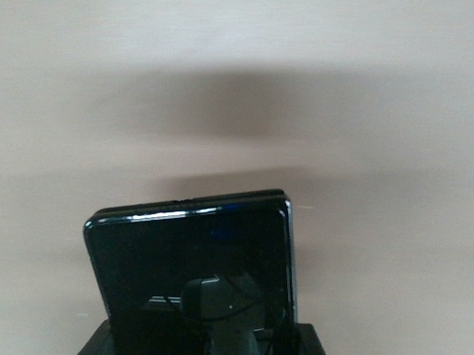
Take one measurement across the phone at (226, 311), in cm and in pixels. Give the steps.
Real span ≈ 7.1 cm
Opposite edges: (110, 323), (295, 304)
Span in pixels = √((295 - 110)² + (323 - 304)²) = 186 px
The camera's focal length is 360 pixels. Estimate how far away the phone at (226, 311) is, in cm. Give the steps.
Depth = focal length · real span / span in pixels = 360 · 7.1 / 186 = 13.7 cm
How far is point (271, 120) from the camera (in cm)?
17.3
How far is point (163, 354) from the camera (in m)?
0.140
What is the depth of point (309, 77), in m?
0.164
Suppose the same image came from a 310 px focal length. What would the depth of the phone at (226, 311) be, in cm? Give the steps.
Depth = focal length · real span / span in pixels = 310 · 7.1 / 186 = 11.8 cm
